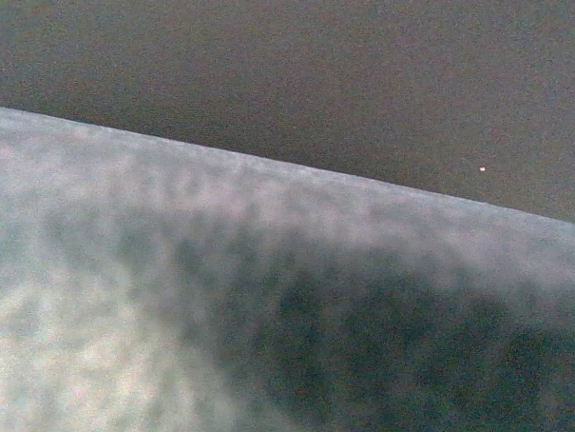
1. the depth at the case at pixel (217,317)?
~5.7 centimeters
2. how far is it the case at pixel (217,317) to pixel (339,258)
~2.1 centimeters
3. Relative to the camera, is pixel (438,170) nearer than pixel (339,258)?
no
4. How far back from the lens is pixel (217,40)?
~9.3 centimeters
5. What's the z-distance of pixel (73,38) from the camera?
~9.3 centimeters
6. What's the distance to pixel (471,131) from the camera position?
~9.3 centimeters
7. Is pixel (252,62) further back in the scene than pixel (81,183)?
yes
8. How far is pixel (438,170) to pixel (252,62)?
~5.4 centimeters
